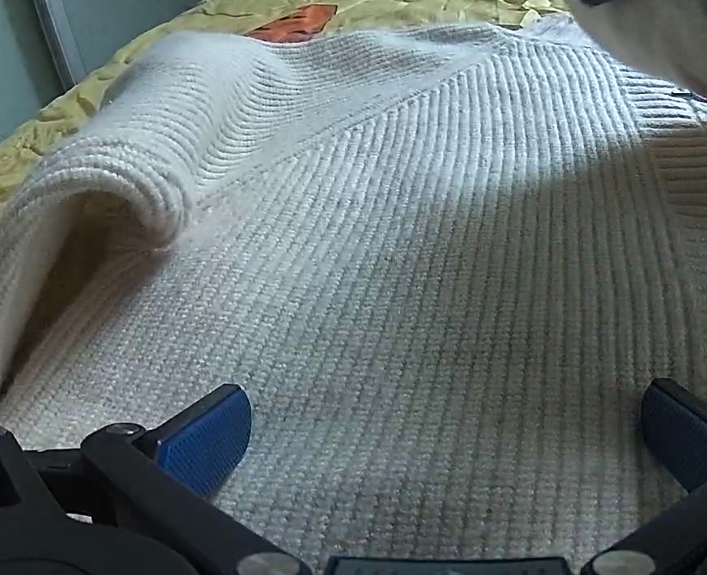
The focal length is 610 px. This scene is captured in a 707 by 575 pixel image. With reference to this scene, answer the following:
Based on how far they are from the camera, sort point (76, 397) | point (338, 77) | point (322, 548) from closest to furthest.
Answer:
point (322, 548)
point (76, 397)
point (338, 77)

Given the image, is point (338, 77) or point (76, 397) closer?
point (76, 397)

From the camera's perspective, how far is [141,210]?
17.8cm

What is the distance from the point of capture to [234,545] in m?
0.070

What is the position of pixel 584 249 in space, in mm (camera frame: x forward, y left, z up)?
(181, -73, 12)

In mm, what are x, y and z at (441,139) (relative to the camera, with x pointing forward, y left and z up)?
(254, -37, 64)

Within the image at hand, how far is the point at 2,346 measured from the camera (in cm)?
15.8

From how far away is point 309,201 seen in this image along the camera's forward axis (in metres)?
0.232

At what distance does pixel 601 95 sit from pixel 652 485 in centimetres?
20.7

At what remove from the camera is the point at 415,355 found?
0.165 metres

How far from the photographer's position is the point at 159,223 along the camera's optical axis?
0.191 metres

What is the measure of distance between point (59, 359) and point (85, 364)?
1.1 centimetres

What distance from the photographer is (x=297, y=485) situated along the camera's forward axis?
138 millimetres

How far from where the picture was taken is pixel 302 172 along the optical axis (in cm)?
24.9

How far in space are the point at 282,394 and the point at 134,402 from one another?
0.148ft

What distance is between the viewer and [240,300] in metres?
0.194

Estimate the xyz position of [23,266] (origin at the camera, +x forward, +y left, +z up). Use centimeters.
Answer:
(15.6, 9.6, 0.4)

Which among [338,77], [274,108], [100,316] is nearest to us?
[100,316]

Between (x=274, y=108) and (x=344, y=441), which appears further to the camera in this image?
(x=274, y=108)

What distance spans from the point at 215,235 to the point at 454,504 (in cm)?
13.9

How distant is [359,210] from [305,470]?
11.1 centimetres

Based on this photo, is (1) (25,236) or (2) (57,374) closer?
(1) (25,236)

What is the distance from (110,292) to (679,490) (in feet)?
0.620
